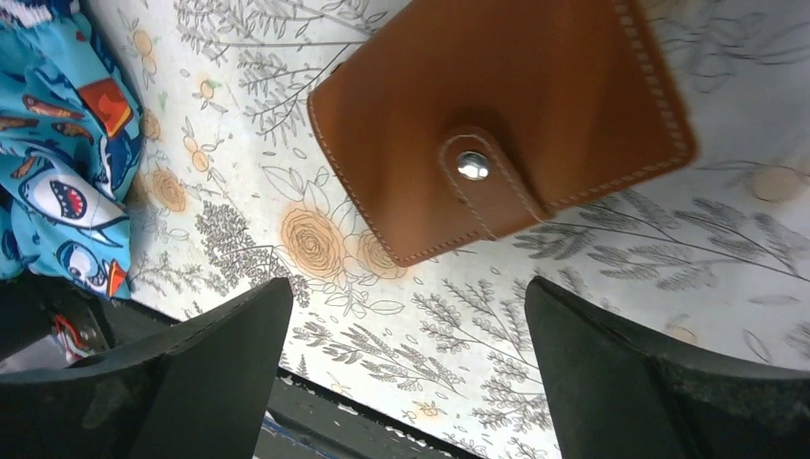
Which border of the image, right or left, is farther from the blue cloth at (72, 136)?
Right.
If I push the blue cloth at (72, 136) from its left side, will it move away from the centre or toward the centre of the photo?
Toward the centre.
